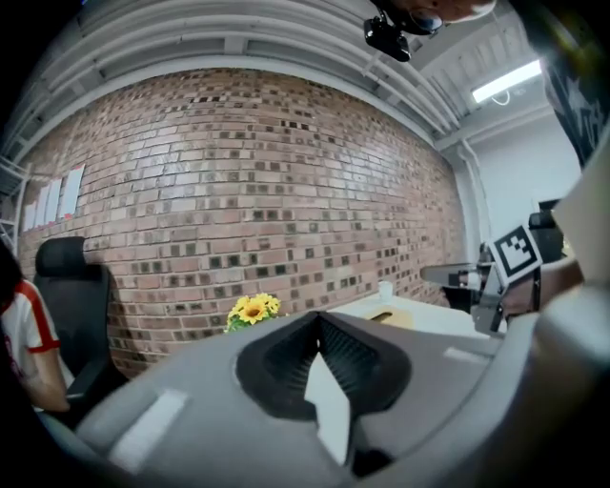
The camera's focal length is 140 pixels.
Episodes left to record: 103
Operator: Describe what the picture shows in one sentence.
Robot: A fisheye view from a gripper shows a room with a brick wall, yellow flowers, a white table, a black office chair with a person beside it on the left, and another device bearing a black-and-white square marker on the right.
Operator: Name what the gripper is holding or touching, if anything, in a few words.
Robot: A flat, white, pointed object
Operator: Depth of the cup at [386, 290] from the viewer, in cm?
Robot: 61.3 cm
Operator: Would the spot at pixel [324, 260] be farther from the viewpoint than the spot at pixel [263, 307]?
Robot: yes
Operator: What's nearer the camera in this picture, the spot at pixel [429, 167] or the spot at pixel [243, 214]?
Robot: the spot at pixel [243, 214]
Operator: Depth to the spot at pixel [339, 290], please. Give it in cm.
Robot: 68.8 cm
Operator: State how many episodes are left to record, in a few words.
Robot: 103 episodes
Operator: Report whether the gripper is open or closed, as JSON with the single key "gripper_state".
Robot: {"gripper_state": "closed"}
